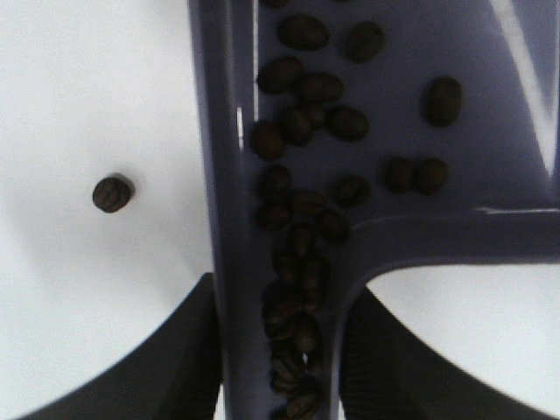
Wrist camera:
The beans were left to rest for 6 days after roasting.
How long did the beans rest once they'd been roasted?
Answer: They rested for 6 days.
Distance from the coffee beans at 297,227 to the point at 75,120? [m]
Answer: 0.066 m
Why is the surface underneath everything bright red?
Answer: The surface isn't red; it's a pale, whitish colour.
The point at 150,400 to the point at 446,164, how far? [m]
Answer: 0.089 m
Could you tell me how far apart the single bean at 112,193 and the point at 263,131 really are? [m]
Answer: 0.046 m
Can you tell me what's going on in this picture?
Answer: A dark bluish-grey container holds a scattering of dark coffee beans, many of them bunched in its narrow end near the black gripper fingers. One more bean lies by itself on the pale surface to the left.
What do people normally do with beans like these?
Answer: Coffee beans are normally ground and brewed to make coffee.
